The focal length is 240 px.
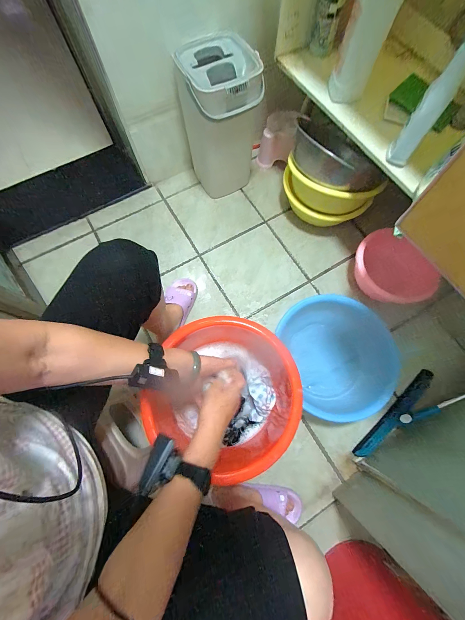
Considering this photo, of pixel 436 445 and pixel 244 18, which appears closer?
pixel 436 445

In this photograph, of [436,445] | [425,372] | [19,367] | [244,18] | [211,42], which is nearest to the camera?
[19,367]

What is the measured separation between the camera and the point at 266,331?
1.723 feet

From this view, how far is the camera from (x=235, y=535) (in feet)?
1.129

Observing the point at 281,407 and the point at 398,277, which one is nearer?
the point at 281,407

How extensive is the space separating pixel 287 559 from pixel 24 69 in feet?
4.899

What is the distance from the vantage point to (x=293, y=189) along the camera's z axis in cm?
87.5

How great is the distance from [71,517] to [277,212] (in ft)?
3.314

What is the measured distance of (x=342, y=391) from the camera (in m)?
0.763

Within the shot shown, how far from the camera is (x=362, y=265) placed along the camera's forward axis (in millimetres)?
814

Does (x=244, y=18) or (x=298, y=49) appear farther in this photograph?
(x=244, y=18)

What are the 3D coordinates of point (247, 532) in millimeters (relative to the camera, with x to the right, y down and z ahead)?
(22, 326, 345)

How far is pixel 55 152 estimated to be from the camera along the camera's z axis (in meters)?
1.123

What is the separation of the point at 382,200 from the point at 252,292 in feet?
1.659

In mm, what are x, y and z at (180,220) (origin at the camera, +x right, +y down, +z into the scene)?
(-202, -347, 965)

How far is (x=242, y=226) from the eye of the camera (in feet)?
3.100

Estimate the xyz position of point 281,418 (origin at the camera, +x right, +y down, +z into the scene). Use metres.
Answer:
(0.124, 0.276, 0.606)

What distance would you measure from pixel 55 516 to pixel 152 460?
12.0 cm

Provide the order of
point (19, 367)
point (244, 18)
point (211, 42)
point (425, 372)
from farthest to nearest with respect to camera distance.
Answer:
point (244, 18) > point (425, 372) > point (211, 42) > point (19, 367)

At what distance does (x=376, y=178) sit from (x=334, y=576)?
3.514 feet

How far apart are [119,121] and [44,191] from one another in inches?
20.07

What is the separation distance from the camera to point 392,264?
0.769 metres

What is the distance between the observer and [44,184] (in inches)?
40.62
